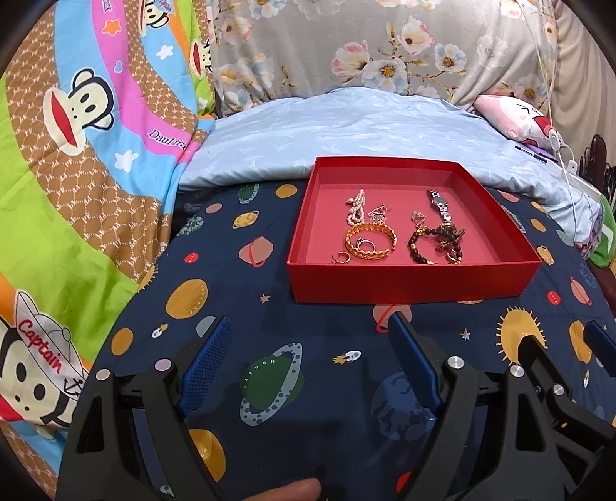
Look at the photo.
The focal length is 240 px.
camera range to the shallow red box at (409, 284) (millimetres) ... 174
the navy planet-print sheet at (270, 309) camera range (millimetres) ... 206
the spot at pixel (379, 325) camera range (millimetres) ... 182
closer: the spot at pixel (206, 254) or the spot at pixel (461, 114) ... spot at pixel (206, 254)
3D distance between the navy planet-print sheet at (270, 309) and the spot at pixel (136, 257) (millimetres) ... 259
